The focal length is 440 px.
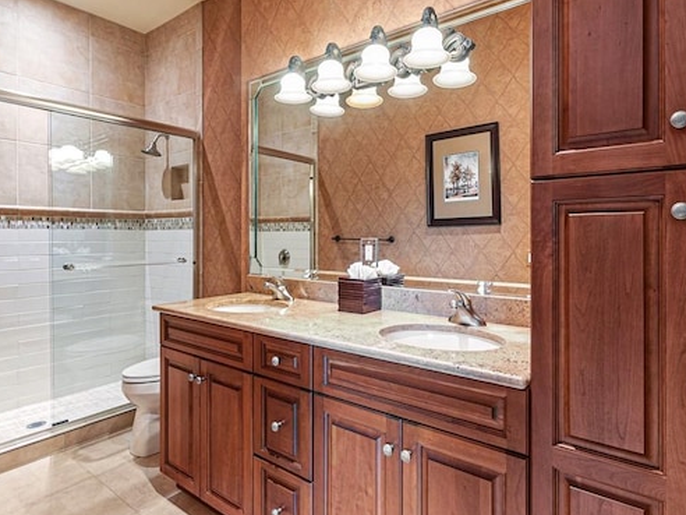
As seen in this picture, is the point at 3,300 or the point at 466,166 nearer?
the point at 466,166

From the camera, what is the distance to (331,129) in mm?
2132

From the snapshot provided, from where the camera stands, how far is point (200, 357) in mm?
1829

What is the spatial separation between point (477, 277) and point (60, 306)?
253cm

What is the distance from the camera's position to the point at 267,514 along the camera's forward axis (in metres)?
1.58

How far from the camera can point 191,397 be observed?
188cm

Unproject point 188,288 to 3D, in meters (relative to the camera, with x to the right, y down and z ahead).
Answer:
(-1.00, 0.20, 2.92)

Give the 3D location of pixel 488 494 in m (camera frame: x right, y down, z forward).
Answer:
(0.36, 0.58, 1.05)

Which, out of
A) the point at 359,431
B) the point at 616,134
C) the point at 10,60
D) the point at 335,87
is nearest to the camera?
the point at 616,134

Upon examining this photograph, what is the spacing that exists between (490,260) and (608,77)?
2.71 ft

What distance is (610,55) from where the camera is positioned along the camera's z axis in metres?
0.89

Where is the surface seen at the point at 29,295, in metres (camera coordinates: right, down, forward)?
(-1.95, 0.24, 2.84)

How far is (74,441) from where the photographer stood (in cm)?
254

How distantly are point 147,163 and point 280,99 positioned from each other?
1235mm

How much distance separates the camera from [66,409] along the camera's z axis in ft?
8.82

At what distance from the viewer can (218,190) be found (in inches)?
109

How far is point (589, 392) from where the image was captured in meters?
0.92

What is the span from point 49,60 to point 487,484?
339 cm

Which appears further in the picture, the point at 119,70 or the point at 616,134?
the point at 119,70

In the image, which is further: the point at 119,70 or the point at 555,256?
the point at 119,70

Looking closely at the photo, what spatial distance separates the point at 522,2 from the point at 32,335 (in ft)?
10.6

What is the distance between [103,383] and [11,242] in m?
1.02

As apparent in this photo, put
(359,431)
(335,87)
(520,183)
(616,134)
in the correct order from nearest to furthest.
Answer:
(616,134), (359,431), (520,183), (335,87)
